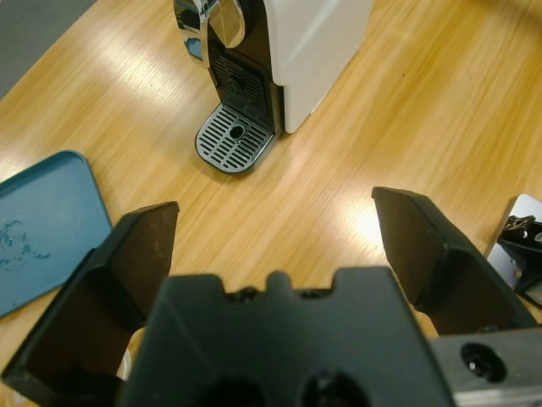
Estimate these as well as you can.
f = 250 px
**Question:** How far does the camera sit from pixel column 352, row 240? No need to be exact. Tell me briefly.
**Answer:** Depth: 12 inches.

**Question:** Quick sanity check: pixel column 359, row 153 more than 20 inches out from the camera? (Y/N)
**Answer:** N

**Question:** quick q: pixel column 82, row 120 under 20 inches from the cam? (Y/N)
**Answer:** Y

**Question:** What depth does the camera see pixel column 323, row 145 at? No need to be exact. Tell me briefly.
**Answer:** Roughly 13 inches.

